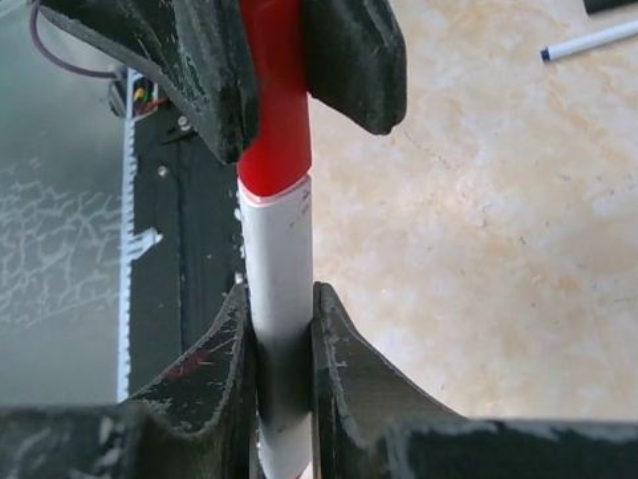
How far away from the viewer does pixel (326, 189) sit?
45 cm
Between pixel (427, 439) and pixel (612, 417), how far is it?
33 cm
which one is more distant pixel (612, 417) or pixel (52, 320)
pixel (52, 320)
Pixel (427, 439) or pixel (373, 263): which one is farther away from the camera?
pixel (373, 263)
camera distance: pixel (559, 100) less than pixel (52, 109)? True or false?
true
